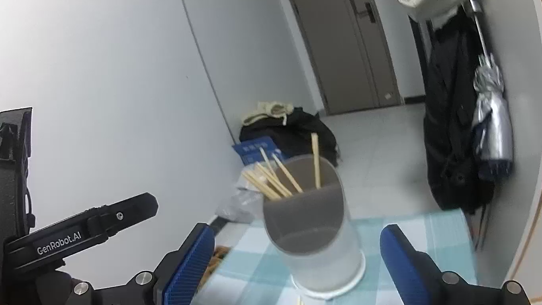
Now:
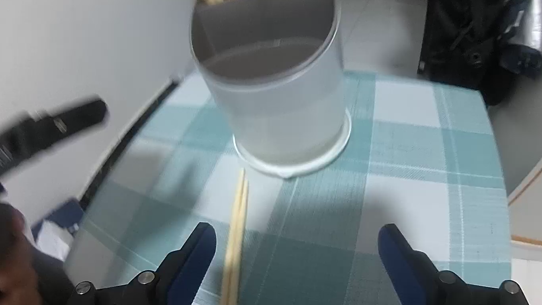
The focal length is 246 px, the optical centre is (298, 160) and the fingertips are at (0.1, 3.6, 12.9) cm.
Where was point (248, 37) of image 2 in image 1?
[298, 221]
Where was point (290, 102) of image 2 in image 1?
[326, 261]
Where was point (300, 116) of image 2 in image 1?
[332, 267]
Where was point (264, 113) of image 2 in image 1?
[312, 267]
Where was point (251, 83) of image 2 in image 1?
[304, 254]
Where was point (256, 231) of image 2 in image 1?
out of view
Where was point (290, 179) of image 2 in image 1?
[330, 300]
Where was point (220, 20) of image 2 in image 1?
[280, 213]
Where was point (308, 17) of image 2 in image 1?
[331, 208]
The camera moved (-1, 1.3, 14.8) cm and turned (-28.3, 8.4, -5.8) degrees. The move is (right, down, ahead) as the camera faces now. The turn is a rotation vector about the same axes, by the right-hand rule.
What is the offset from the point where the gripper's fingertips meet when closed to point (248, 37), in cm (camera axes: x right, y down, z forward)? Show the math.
Match in image 1: (298, 221)
Lens distortion: too large to triangulate
Depth by eye: about 17.4 cm
Right of the camera: about -4.0 cm
Down from the camera: about -9.7 cm
From the fingertips = (right, down, depth) - fingertips = (-4.0, -9.7, 17.4) - (0.1, 3.6, 12.9) = (-4.1, -13.3, 4.5) cm
Between the fingers? no
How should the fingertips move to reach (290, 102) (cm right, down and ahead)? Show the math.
Match in image 1: (326, 261)
Lens distortion: too large to triangulate
Depth by eye: about 15.1 cm
Right of the camera = (x - centre x) * depth / focal length = (290 - 298) * 15.1 / 246 = -0.5 cm
Down from the camera = (y - centre y) * depth / focal length = (102 - 160) * 15.1 / 246 = -3.6 cm
From the fingertips = (right, down, depth) - fingertips = (-0.5, -3.6, 15.1) - (0.1, 3.6, 12.9) = (-0.6, -7.2, 2.2) cm
Between the fingers? no
